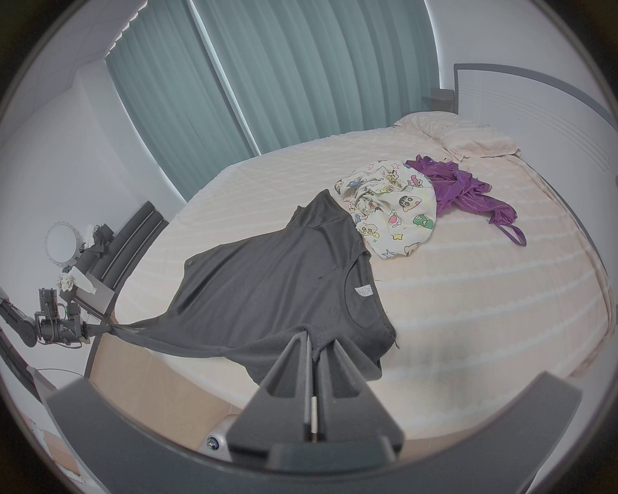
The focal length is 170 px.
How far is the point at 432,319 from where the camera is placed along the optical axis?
0.227m

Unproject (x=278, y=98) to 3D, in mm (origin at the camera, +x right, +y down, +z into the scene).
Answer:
(-264, -1306, 1145)

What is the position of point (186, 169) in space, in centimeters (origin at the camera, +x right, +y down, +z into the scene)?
(-162.6, -104.3, 178.4)

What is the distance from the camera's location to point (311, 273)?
360mm

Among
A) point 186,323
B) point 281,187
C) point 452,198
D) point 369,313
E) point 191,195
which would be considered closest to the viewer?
point 369,313

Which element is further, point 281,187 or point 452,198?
point 281,187

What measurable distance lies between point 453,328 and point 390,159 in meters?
0.649

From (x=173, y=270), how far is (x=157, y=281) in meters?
0.108

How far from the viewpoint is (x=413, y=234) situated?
30.8 cm

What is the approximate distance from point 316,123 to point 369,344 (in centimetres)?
165.0

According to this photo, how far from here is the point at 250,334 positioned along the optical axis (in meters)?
0.297

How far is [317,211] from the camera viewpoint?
47.6 cm

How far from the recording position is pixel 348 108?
3.748ft

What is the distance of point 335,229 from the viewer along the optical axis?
40.8 centimetres

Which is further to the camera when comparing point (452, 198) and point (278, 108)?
point (278, 108)

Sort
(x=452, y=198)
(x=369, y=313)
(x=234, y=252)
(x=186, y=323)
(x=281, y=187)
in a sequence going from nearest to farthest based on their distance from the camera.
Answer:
1. (x=369, y=313)
2. (x=452, y=198)
3. (x=186, y=323)
4. (x=234, y=252)
5. (x=281, y=187)

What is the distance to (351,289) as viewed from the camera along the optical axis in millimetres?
306

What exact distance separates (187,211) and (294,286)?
101.5 cm

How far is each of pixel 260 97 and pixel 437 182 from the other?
1.621 meters

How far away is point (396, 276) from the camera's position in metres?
0.299

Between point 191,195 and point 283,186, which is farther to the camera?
point 191,195

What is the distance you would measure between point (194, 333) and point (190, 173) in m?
2.343

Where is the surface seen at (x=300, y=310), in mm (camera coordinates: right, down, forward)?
(-15, 121, 307)
